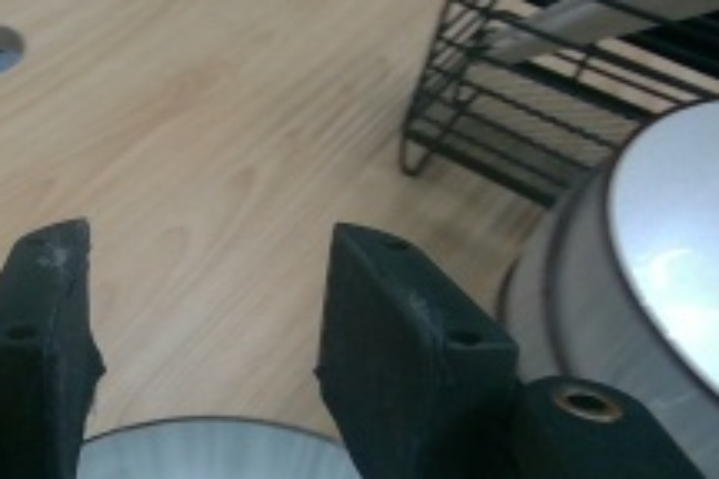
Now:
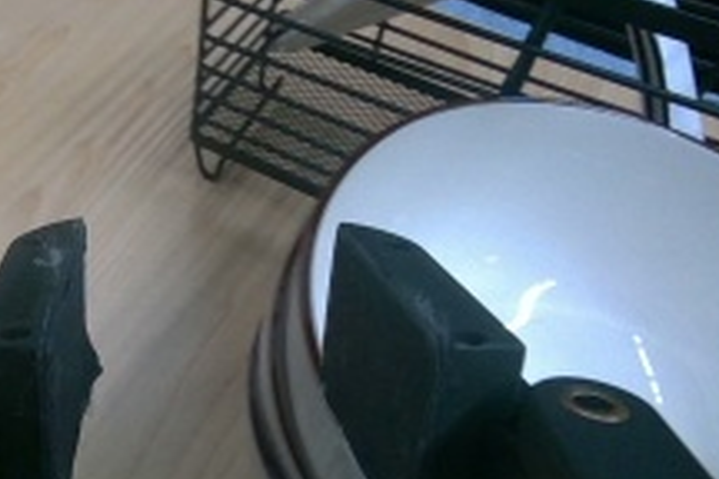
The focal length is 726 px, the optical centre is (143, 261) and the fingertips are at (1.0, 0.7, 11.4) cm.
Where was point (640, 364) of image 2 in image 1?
out of view
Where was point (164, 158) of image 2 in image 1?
[366, 152]
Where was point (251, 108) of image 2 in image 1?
[449, 116]
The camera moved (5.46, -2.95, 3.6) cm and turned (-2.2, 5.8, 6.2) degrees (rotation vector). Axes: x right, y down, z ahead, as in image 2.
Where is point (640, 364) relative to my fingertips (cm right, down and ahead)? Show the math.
Match in image 1: out of view, so can't triangulate
Estimated depth ≈ 16.7 cm
Right of the camera ≈ 11.6 cm
Down from the camera ≈ 2.4 cm
Offset = (right, down, depth) − fingertips = (11.6, 2.4, 16.7) − (1.0, 0.7, 11.4) = (10.6, 1.7, 5.3) cm
Would the fingertips close on that exact spot? no
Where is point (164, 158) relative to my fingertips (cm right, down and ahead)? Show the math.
Match in image 1: (366, 152)
Lens distortion: small
Without the rotation = (366, 152) rotated by (2.2, -5.8, -6.2) degrees = (275, 107)
Disparity in x = 275 − 164 = 111 px
Pixels from centre = 275 − 143 = 132 px
Depth = (focal length × move right − pixels from centre × move ahead) / disparity = (726 × 5.46 − 132 × 3.6) / 111 = (3963.96 − 475.2) / 111 = 3488.76 / 111 = 31.4 cm
Right of the camera = (x − centre x) × depth / focal length = (164 − 143) × 31.4 / 726 = 0.9 cm
Down from the camera = (y − centre y) × depth / focal length = (158 − 261) × 31.4 / 726 = -4.5 cm
Offset = (right, down, depth) − fingertips = (0.9, -4.5, 31.4) − (1.0, 0.7, 11.4) = (-0.1, -5.2, 20.0) cm
Would the fingertips close on that exact spot? no
